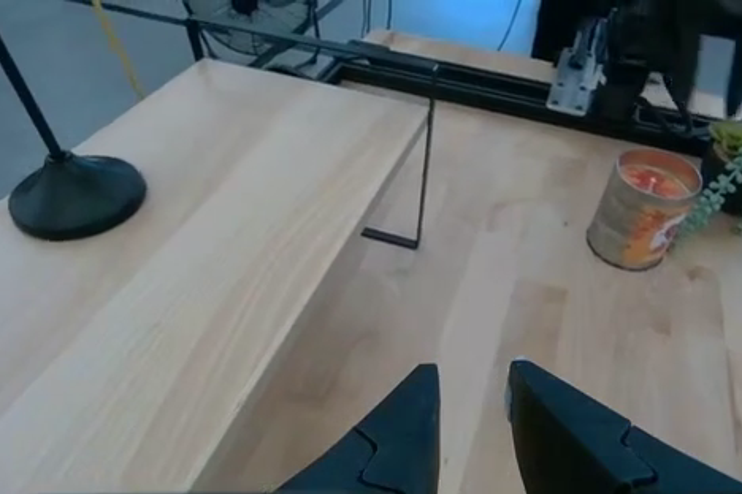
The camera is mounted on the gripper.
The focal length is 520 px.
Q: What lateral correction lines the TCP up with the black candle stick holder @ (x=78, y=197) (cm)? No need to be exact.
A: Left: 20 centimetres
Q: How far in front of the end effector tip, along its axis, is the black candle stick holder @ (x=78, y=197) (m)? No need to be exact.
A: 0.18 metres
